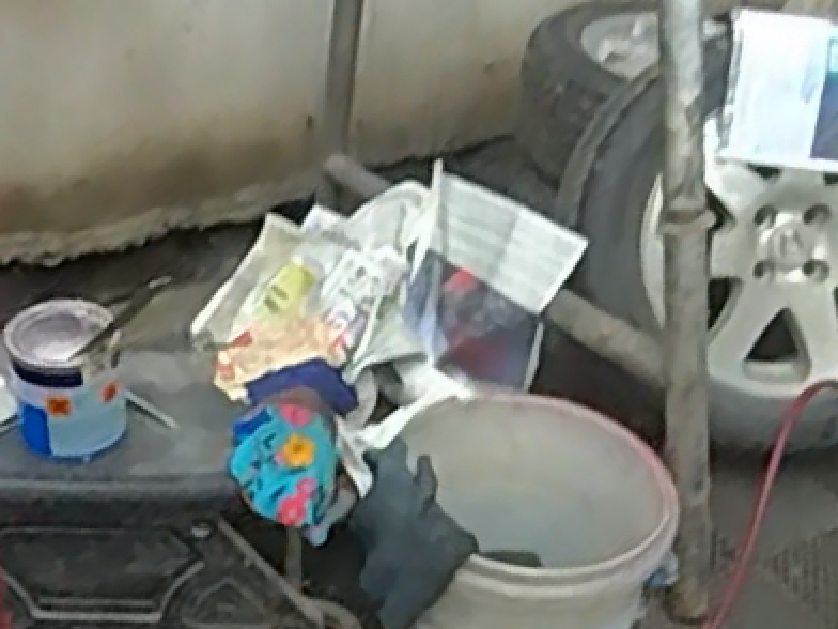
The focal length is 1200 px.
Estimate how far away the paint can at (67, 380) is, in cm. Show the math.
Edge pixels: (64, 298), (64, 460)
Physical span ≈ 15.9 cm
Span in pixels = 460 - 298 = 162 px
Distance from the camera = focal length × physical span / span in pixels = 1200 × 15.9 / 162 = 117.8 cm
